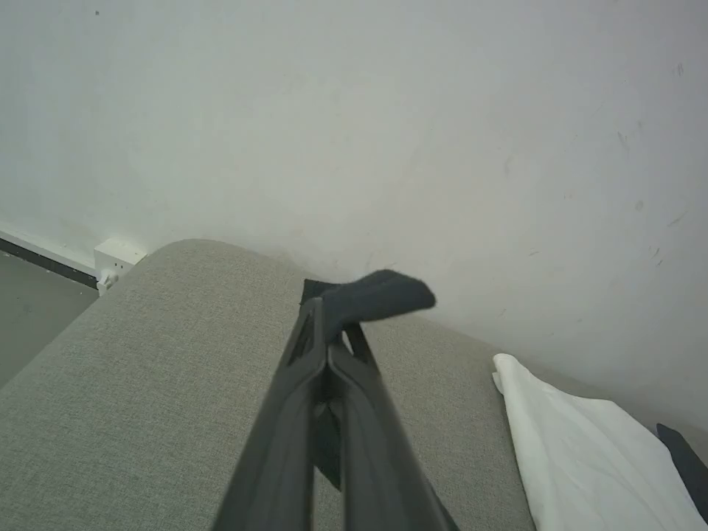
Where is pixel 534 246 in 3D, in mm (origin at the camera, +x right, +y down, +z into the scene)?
(284, -30, 589)

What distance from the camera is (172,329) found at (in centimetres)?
39.2

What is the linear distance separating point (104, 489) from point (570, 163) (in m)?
0.627

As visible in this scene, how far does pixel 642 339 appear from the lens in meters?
0.654

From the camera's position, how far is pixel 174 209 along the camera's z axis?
0.668 metres

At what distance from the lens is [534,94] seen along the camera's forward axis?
0.468 metres

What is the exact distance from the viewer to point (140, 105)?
0.565 m

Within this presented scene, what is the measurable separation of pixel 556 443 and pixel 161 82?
29.04 inches

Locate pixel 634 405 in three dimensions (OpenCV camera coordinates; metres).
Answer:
(0.562, 0.281, 0.746)

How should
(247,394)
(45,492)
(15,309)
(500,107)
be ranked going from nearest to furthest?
1. (45,492)
2. (247,394)
3. (500,107)
4. (15,309)

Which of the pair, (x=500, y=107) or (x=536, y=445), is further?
(x=500, y=107)

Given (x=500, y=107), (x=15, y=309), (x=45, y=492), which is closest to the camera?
(x=45, y=492)

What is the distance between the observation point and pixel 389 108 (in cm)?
50.7

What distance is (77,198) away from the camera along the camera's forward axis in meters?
0.695

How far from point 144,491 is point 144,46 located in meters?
0.575

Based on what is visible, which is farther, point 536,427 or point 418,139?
point 418,139

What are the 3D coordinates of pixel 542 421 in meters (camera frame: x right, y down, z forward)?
(0.233, 0.194, 0.465)

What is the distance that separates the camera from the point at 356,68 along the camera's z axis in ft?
1.591

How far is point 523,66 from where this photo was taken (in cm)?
45.2

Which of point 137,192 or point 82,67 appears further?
point 137,192

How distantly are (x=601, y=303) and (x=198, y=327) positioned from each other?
0.632 m

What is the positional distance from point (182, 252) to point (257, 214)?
0.168 metres

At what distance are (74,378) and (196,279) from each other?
178 millimetres
